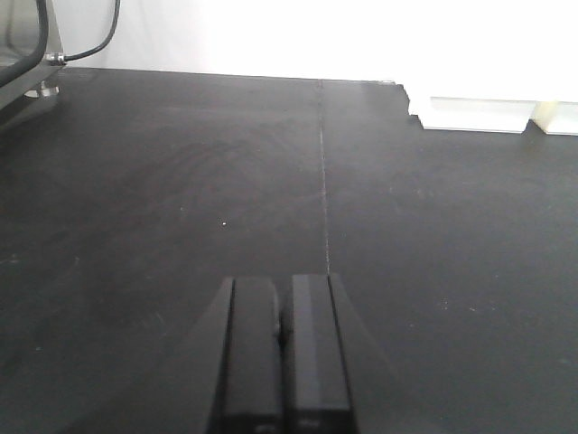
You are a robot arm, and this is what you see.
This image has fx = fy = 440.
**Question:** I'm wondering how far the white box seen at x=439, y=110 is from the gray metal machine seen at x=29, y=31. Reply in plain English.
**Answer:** The 3D distance between the gray metal machine seen at x=29, y=31 and the white box seen at x=439, y=110 comes to 587 mm.

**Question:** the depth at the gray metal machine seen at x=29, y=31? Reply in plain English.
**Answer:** In this image, the depth of the gray metal machine seen at x=29, y=31 is roughly 647 mm.

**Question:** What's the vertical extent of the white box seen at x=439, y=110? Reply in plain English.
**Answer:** The white box seen at x=439, y=110 rises 44 mm from the tabletop.

